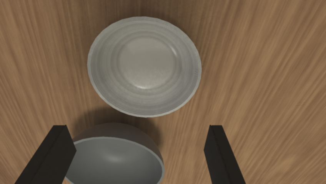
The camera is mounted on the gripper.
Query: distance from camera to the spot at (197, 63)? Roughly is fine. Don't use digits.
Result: Six inches
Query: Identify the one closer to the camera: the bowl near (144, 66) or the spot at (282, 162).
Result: The bowl near (144, 66)
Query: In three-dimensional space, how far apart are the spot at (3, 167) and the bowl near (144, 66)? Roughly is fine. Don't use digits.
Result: Twelve inches
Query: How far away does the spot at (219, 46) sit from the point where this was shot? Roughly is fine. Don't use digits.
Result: Seven inches
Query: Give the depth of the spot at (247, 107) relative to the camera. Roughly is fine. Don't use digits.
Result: Nine inches
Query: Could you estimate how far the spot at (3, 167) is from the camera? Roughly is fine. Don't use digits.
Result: Twelve inches
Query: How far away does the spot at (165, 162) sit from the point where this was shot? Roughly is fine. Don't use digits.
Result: Twelve inches
